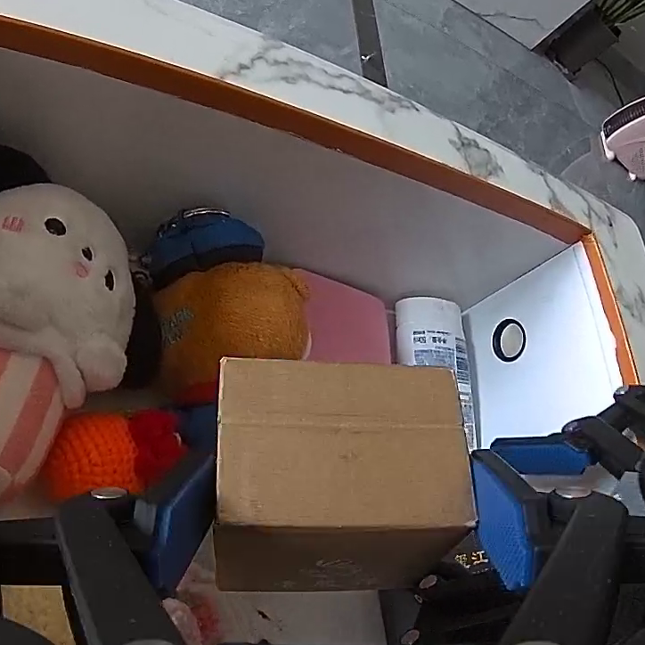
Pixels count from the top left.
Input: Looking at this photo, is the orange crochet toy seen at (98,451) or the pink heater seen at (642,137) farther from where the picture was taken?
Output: My answer is the pink heater.
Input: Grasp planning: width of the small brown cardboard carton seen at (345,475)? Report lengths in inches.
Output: It's about 2.0 inches across.
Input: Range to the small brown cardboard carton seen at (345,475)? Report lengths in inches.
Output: I'd say 5.2 inches.
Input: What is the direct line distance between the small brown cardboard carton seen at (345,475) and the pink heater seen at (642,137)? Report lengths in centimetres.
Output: 188.0 centimetres or so.
